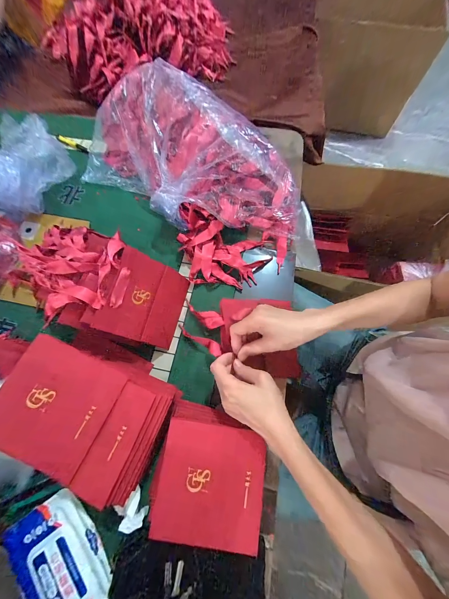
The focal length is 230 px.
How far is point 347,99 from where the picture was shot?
103.1 cm

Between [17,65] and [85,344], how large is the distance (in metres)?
1.026

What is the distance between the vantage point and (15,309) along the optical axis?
1.480 ft

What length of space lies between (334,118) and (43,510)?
1.666 m

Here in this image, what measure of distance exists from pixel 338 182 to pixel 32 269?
0.796 meters

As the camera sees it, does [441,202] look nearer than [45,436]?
No

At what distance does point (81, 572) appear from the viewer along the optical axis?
0.306 metres

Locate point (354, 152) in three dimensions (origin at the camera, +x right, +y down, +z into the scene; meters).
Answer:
(0.699, -0.790, 1.215)

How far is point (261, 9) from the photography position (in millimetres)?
1147

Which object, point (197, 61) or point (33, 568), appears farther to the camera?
point (197, 61)

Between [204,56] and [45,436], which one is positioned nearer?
[45,436]

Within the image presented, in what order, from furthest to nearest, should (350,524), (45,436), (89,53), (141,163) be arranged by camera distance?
(89,53) > (141,163) > (45,436) > (350,524)

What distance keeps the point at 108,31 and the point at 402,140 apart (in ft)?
4.582

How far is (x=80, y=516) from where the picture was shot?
0.329 meters

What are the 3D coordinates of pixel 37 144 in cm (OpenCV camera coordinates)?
(-37.3, -31.1, 45.2)

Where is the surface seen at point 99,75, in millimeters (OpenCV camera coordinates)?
(-329, -590, 595)

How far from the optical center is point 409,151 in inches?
48.11

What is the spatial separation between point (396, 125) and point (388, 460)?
1586 mm

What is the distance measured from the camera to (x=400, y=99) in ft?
3.604

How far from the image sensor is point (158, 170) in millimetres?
466

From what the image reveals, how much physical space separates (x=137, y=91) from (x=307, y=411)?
0.728m

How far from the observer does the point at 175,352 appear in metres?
0.421

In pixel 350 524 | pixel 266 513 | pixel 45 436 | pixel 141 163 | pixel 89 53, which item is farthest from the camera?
pixel 89 53
